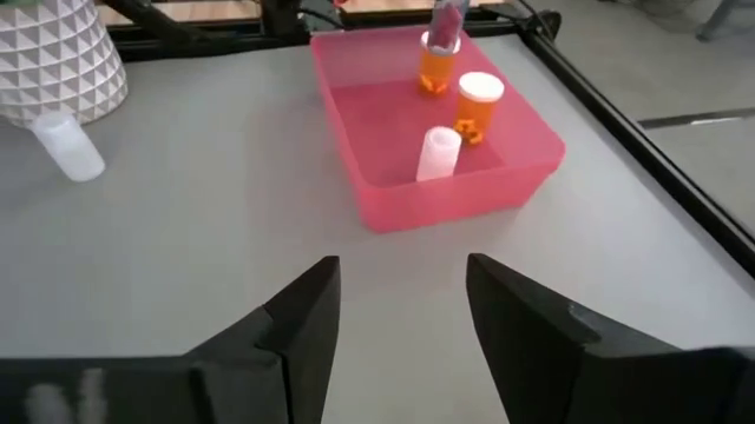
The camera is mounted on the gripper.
quick check: the white faceted pot at column 61, row 65 left or right of the tool tip
(1) left
(2) right
=> (1) left
How far from the tips of my gripper is the pink bin at column 383, row 113?
(1) 4.4 inches
(2) 8.0 inches
(3) 25.9 inches
(4) 14.4 inches
=> (4) 14.4 inches
How far back from the lens is the white faceted pot at column 61, row 65?
(1) 29.2 inches
(2) 14.5 inches
(3) 20.6 inches
(4) 10.2 inches
=> (2) 14.5 inches
wrist cam says up or down from the gripper axis for the white faceted pot at column 61, row 65?
(1) up
(2) down
=> (1) up
